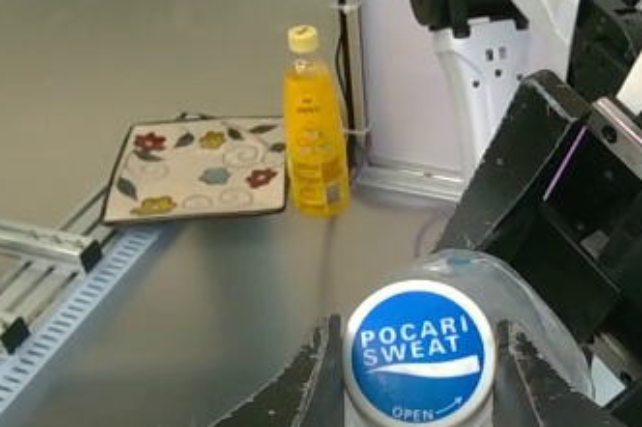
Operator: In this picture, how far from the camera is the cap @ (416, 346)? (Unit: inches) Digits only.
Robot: 4.9
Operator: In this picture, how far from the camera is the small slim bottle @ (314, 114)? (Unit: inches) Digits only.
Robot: 31.9
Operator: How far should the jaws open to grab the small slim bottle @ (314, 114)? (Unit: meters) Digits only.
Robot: 0.059
